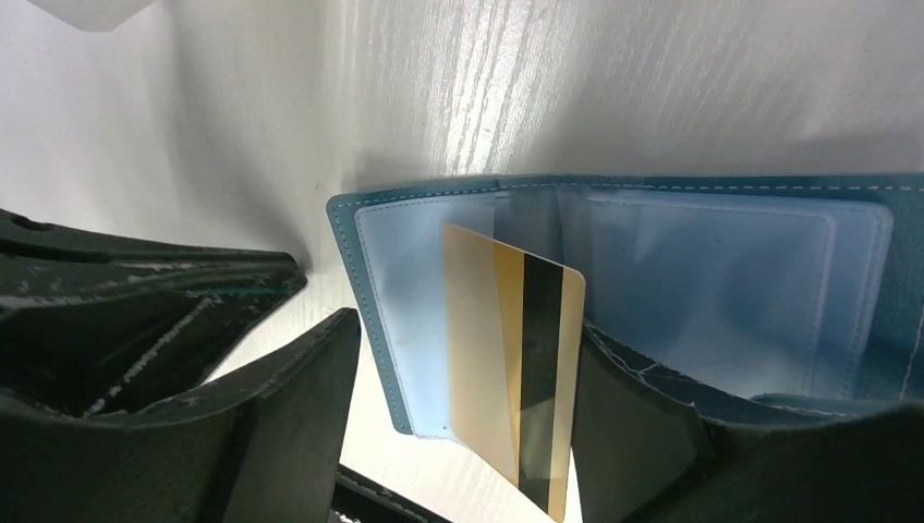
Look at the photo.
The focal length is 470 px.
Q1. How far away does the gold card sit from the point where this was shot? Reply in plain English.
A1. The gold card has a depth from the camera of 13.2 centimetres.

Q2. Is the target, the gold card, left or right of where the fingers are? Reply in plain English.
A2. Aligning the TCP with the gold card requires a shift to the right.

